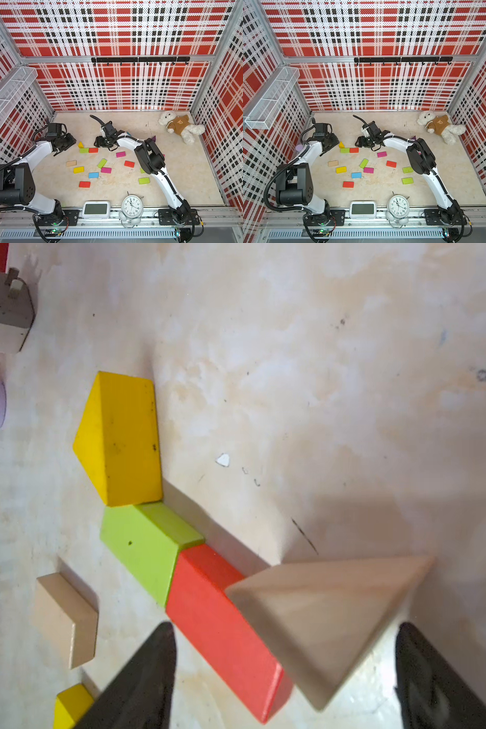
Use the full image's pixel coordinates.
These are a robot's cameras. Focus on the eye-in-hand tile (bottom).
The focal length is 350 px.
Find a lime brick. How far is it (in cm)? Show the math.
Position in the image: (149, 545)
Opposite edges: (126, 568), (174, 511)
Apparent size = sqrt((174 - 126)^2 + (568 - 511)^2) = 75 px
Actual size ≈ 3.4 cm
Depth = focal length * actual size / apparent size = 350 * 3.4 / 75 = 15.9 cm
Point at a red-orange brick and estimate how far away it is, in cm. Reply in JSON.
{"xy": [226, 627], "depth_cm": 12.7}
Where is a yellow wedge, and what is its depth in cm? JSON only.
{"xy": [120, 438], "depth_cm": 16.0}
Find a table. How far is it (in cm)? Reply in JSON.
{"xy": [479, 356], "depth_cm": 9.3}
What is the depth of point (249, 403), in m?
0.141
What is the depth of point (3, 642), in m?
0.318
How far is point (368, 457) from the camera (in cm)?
11.1
